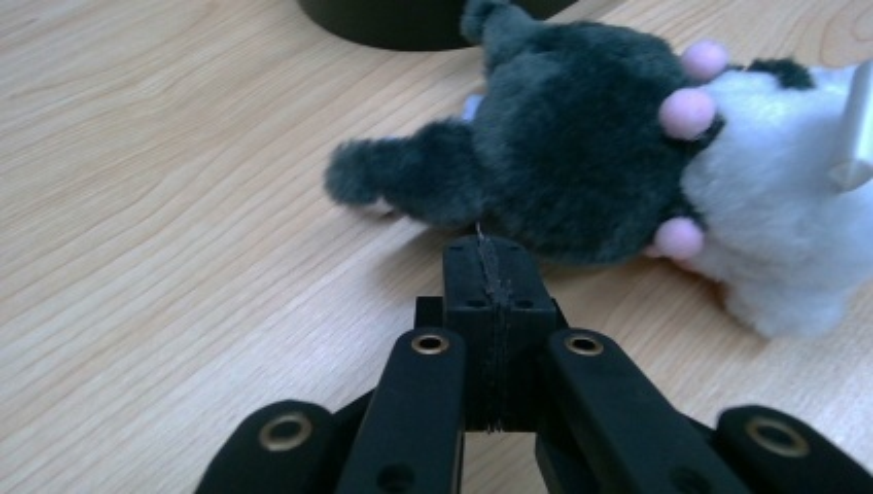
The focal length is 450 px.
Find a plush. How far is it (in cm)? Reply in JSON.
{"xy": [631, 149], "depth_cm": 9.1}
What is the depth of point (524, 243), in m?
0.094
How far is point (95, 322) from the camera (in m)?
0.127
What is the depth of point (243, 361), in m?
0.118
